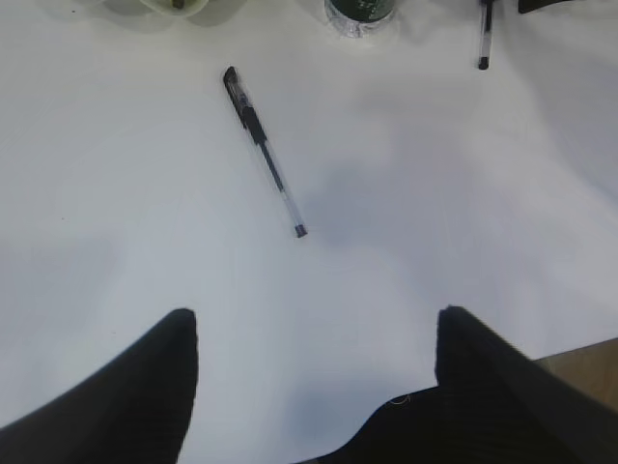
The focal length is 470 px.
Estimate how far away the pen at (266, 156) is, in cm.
38.5
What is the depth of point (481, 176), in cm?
40.7
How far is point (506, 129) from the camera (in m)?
0.421
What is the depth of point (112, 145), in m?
0.367
